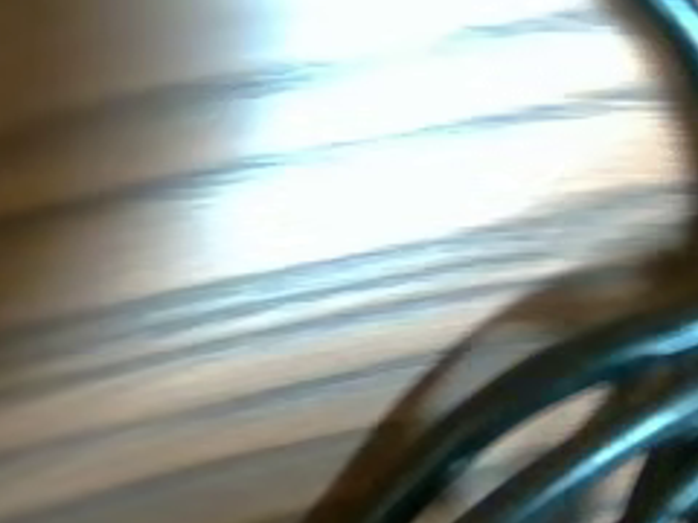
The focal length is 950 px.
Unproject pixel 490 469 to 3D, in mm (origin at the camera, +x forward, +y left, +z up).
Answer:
(90, -14, -20)

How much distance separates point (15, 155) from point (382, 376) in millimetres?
35

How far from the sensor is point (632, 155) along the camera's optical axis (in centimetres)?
8.5

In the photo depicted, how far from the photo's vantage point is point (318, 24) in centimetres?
7.6

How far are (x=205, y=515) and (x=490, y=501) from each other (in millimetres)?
26

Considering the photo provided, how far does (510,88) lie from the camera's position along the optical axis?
0.265 ft

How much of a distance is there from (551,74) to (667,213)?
0.061ft

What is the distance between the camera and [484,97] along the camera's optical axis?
0.080m

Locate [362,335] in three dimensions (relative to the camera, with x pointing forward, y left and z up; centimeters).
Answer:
(8.4, -0.1, -0.7)

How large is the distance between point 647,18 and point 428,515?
5.0 cm

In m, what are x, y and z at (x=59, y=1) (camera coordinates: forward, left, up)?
(0.071, 0.020, 0.018)

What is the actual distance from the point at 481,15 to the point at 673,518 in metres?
0.051

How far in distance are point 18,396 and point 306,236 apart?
0.085 ft

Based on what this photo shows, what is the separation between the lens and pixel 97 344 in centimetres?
7.9

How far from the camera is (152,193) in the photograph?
7.6 cm

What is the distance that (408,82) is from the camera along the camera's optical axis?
79 mm

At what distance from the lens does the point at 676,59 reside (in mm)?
84

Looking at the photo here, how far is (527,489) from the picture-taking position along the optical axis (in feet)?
0.276
